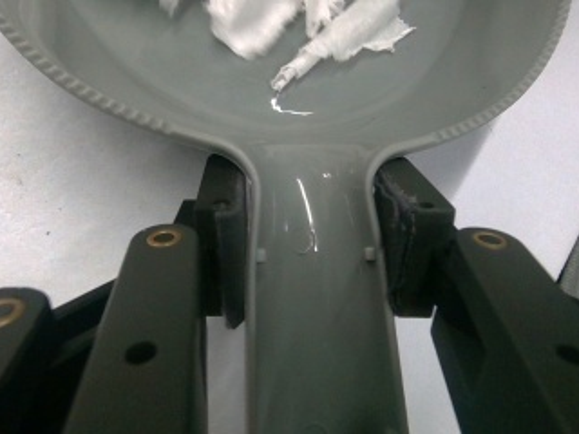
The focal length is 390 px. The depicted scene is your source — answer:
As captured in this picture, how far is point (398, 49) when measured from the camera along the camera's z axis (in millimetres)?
133

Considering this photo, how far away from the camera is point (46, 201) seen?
11.1 centimetres

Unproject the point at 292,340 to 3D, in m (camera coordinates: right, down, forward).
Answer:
(0.001, 0.027, 0.085)

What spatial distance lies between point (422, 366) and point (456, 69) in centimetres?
9.4

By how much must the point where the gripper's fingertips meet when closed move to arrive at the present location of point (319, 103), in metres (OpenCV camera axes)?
(0.008, -0.031, 0.016)

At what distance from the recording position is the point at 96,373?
48 millimetres

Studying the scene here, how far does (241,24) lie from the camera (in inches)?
4.84

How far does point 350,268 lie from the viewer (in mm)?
89

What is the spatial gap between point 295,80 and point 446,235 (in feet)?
0.234

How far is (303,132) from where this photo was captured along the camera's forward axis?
11.7 cm

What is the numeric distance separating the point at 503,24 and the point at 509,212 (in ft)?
0.201

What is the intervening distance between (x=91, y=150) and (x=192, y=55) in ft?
0.139

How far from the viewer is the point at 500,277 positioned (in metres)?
0.067

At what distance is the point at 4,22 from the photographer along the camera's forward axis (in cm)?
8.4

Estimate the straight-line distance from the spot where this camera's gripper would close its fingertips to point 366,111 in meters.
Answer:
0.041

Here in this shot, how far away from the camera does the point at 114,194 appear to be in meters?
0.115

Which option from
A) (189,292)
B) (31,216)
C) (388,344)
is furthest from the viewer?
(31,216)

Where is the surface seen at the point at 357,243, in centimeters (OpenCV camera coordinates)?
(1.6, 0.6, 9.1)

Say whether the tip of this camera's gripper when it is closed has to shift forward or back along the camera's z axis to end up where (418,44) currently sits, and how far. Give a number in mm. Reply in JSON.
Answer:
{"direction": "forward", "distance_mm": 27}

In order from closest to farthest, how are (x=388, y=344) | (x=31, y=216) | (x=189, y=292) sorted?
1. (x=189, y=292)
2. (x=388, y=344)
3. (x=31, y=216)

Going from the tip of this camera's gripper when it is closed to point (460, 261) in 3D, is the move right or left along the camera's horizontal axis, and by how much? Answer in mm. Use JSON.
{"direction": "right", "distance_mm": 30}

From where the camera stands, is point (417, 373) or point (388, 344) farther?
point (417, 373)

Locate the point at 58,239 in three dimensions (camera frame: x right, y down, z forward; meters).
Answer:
(-0.066, 0.006, 0.110)

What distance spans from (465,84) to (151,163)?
0.322ft

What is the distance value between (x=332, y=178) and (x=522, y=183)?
0.083 m

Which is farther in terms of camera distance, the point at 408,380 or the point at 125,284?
the point at 408,380
